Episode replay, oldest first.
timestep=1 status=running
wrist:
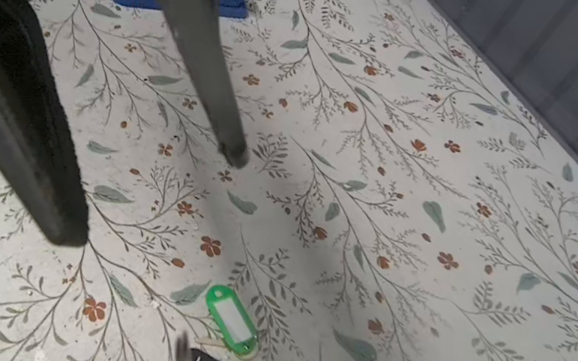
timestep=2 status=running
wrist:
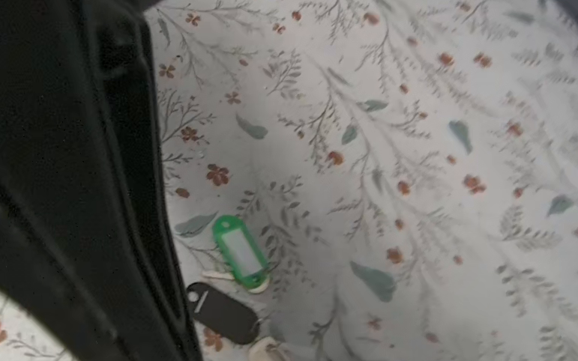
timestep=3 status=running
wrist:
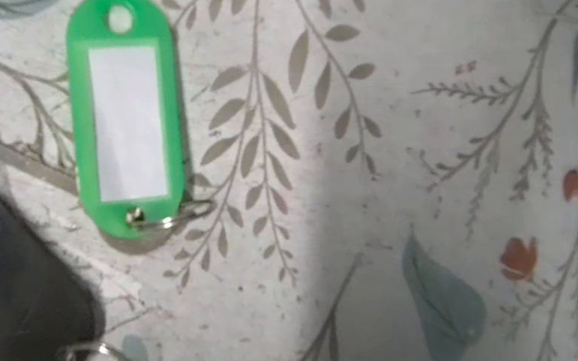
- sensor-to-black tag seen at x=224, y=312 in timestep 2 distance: 30 cm
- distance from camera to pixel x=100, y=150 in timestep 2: 7 cm
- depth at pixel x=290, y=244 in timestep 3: 12 cm
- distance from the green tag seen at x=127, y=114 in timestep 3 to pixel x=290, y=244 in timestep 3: 5 cm
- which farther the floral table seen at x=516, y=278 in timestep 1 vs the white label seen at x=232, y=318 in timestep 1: the floral table
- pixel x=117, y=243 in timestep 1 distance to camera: 34 cm
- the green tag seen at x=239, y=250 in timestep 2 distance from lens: 32 cm
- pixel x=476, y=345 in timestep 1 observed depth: 40 cm
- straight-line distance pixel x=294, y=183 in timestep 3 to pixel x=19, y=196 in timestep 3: 6 cm
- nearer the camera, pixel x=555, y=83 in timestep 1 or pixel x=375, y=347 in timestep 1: pixel x=375, y=347 in timestep 1
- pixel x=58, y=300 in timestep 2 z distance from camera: 8 cm
